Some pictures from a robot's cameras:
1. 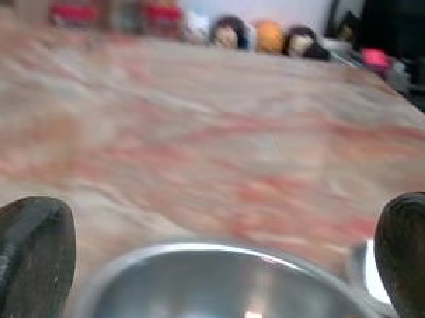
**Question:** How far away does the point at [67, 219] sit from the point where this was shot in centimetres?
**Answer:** About 9.9 centimetres.

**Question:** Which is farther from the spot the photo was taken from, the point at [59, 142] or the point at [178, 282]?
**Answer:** The point at [59, 142].

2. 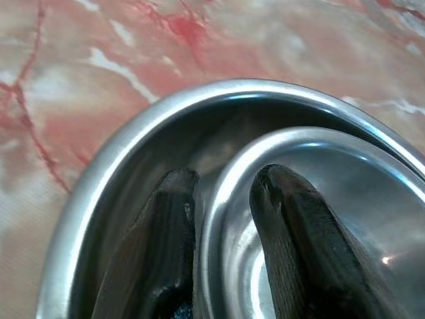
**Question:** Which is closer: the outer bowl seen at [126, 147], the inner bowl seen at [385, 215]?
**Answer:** The outer bowl.

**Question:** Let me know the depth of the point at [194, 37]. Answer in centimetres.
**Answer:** About 22.2 centimetres.

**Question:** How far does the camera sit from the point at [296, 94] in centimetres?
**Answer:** About 14.7 centimetres.

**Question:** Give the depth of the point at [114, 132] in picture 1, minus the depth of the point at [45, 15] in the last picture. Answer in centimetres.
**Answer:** 31.7 centimetres.

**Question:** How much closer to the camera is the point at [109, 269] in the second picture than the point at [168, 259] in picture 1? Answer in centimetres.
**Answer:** 18.8 centimetres.

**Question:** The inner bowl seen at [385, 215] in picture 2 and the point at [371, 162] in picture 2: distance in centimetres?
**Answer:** About 2.6 centimetres.

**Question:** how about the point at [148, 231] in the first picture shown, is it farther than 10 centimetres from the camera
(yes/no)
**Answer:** Yes.

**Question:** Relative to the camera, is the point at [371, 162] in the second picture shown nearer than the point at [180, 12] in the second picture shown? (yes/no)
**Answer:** Yes.

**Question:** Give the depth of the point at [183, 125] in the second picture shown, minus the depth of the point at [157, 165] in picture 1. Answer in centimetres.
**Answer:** -30.9 centimetres.

